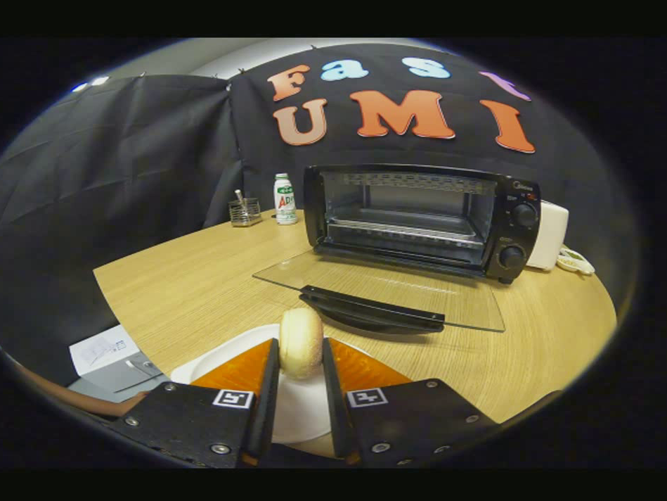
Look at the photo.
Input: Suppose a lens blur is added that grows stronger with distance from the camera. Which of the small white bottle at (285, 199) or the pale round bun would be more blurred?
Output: The small white bottle
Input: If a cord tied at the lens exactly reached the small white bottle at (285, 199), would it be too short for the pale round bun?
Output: No
